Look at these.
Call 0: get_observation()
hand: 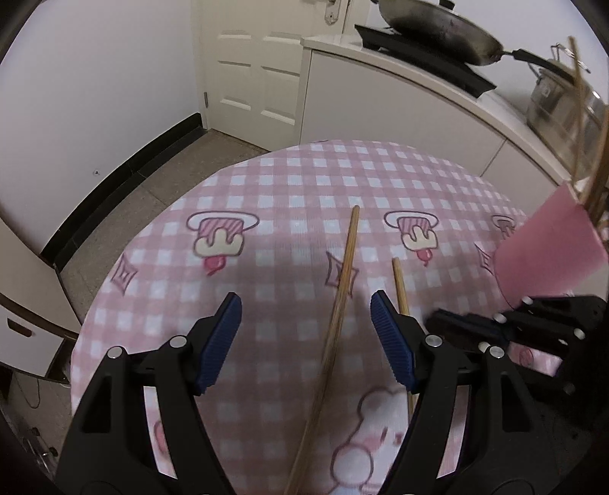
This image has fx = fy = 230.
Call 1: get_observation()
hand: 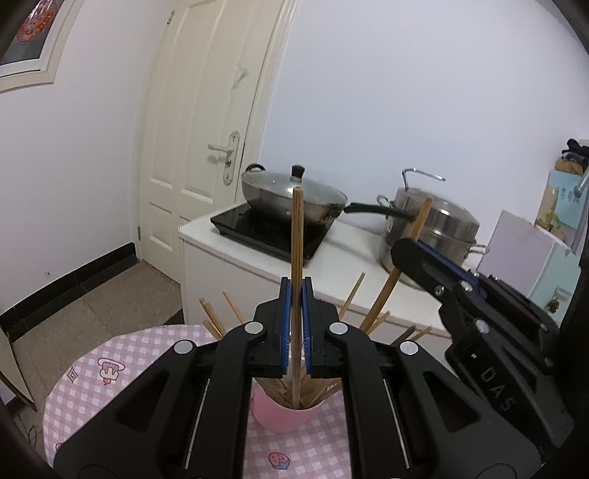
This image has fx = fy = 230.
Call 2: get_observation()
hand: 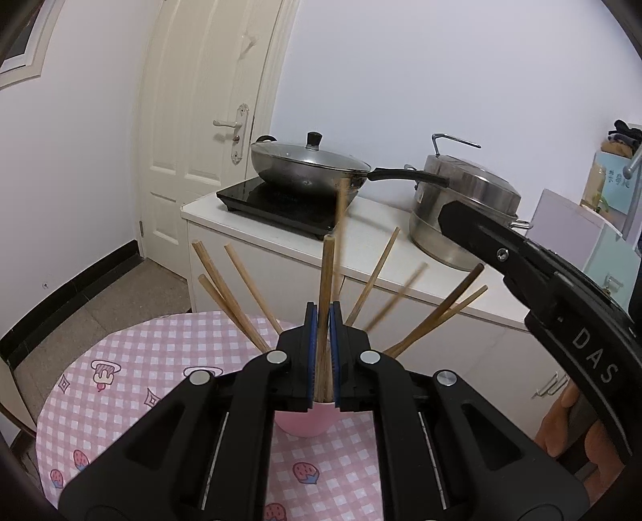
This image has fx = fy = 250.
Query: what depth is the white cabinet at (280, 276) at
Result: 0.491 meters
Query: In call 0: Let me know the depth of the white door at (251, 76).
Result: 0.959 meters
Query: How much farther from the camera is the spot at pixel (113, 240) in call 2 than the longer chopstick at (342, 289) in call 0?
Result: 1.027 meters
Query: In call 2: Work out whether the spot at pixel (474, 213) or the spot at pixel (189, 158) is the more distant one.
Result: the spot at pixel (189, 158)
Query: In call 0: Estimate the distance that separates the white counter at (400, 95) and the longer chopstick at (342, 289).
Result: 0.348 meters
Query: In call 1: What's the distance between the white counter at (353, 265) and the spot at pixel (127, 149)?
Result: 1.507 meters
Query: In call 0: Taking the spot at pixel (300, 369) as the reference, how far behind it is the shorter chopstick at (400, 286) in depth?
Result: 0.032 meters
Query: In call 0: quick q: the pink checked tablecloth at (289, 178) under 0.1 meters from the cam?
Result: no
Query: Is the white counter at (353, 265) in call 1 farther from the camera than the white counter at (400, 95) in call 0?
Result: yes
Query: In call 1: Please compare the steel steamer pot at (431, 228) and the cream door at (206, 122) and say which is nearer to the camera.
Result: the steel steamer pot
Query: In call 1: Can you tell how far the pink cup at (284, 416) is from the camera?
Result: 0.185 meters
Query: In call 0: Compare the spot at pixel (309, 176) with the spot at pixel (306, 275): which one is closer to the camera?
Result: the spot at pixel (306, 275)
